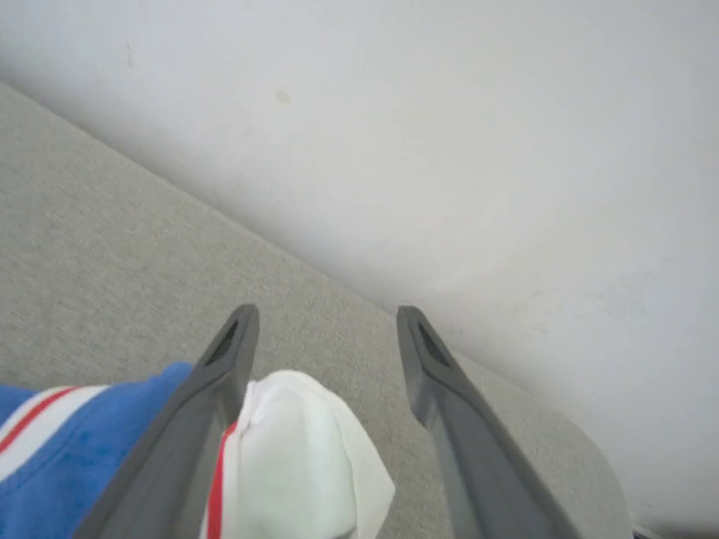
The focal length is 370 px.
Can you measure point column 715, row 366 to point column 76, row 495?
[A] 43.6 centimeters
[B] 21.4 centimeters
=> [A]
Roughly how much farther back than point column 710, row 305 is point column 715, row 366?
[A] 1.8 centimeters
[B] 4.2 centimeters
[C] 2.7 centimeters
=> [B]
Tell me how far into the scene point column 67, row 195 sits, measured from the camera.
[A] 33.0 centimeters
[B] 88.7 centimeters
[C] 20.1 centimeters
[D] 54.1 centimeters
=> [C]
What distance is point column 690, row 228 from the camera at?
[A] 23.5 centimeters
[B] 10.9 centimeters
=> [A]
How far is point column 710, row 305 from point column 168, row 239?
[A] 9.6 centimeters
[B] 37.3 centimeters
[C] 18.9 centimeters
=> [B]
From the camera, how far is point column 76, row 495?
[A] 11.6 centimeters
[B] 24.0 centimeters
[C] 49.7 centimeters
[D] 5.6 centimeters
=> [A]
